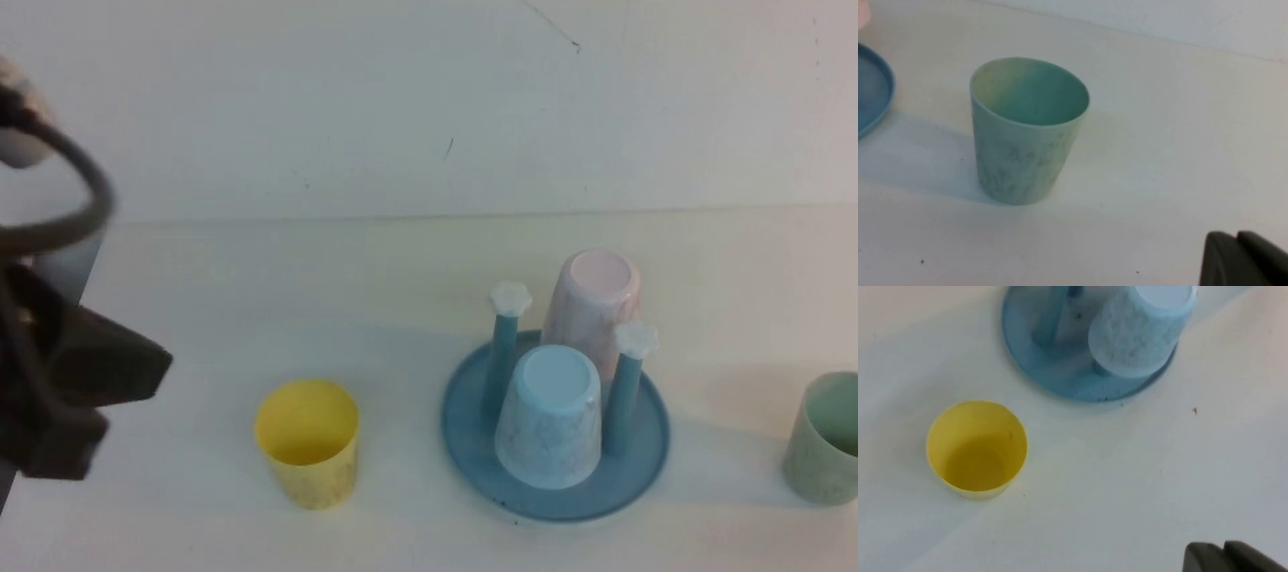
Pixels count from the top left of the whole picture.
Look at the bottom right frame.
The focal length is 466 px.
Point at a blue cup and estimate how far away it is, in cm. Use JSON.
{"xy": [1141, 321], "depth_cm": 36.5}
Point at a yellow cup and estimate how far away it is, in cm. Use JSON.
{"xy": [977, 449], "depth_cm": 44.5}
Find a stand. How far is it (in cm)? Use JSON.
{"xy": [1025, 337], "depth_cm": 49.7}
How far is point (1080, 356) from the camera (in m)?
0.494
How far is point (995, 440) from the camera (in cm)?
42.2
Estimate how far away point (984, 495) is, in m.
0.402
